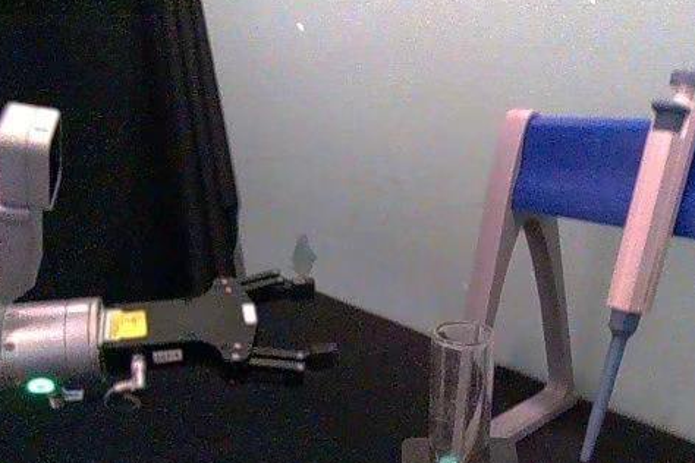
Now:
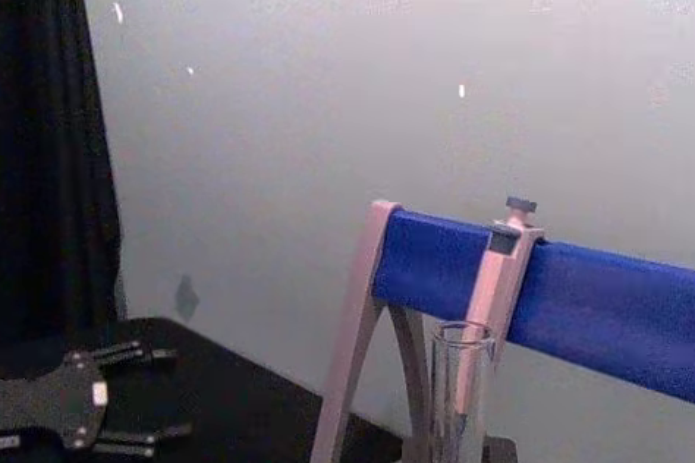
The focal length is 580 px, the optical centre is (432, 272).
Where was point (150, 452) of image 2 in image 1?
[301, 367]
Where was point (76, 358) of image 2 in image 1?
[224, 283]
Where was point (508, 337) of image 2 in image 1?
[673, 231]
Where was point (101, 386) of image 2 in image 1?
[250, 307]
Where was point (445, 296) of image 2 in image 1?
[596, 196]
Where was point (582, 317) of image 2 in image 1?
out of view
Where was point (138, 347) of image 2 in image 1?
[278, 275]
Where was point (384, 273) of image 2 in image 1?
[525, 183]
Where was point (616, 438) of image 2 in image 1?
out of view
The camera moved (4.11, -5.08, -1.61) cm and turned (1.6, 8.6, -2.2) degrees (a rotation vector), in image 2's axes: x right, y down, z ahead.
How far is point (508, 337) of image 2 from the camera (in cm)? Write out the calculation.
Match in image 1: (673, 231)
Lens distortion: small
Without the rotation = (673, 231) rotated by (-1.6, -8.6, 2.2) degrees = (577, 256)
Parallax in y = 256 − 337 = -81 px
Pixels from centre = 256 − 272 = -16 px
Depth = (focal length × move down − pixels from centre × move ahead) ÷ parallax = (580 × (-5.08) − (-16) × (-1.61)) ÷ (-81) = (-2946.4 − 25.76) ÷ (-81) = -2972.16 ÷ (-81) = 36.7 cm
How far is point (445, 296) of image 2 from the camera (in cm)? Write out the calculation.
Match in image 1: (596, 196)
Lens distortion: small
Without the rotation = (596, 196) rotated by (-1.6, -8.6, 2.2) degrees = (507, 219)
Parallax in y = 219 − 296 = -77 px
Pixels from centre = 219 − 272 = -53 px
Depth = (focal length × move down − pixels from centre × move ahead) ÷ parallax = (580 × (-5.08) − (-53) × (-1.61)) ÷ (-77) = (-2946.4 − 85.33) ÷ (-77) = -3031.73 ÷ (-77) = 39.4 cm
